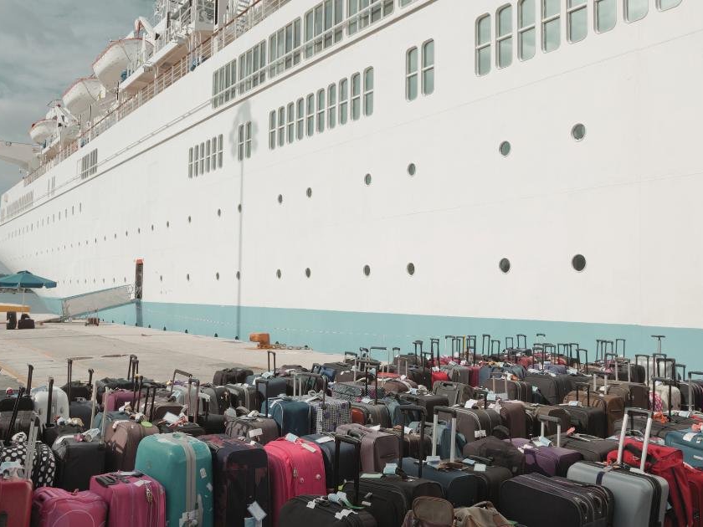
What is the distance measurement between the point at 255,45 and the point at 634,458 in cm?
2257

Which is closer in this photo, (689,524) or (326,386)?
(689,524)

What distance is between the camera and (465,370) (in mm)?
8514

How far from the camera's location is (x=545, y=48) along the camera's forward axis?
1289 cm

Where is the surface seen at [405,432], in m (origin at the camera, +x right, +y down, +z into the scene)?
(0.42, 1.31, 4.95)

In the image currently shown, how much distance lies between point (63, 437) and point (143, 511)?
1070mm

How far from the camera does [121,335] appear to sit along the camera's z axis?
24735 mm

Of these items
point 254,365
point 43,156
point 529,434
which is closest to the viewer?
point 529,434

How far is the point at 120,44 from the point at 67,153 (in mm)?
13346

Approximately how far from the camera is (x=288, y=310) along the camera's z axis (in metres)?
20.9

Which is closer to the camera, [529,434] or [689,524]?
[689,524]

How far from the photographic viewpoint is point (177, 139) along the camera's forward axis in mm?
29576

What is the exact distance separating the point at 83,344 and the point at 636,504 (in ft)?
64.0

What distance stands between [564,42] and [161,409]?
10546 mm

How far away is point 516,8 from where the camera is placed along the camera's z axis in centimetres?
1346

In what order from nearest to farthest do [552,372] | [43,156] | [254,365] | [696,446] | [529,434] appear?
[696,446]
[529,434]
[552,372]
[254,365]
[43,156]

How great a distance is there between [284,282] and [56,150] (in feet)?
142

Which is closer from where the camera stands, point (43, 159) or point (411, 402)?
point (411, 402)

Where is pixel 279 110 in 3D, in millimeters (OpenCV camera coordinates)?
(-2470, -5252, 22250)

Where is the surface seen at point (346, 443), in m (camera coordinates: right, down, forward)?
(-0.03, 1.24, 4.43)

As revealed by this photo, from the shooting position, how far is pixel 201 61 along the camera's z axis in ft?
95.6

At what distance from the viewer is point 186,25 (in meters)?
31.9

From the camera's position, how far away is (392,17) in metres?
17.2
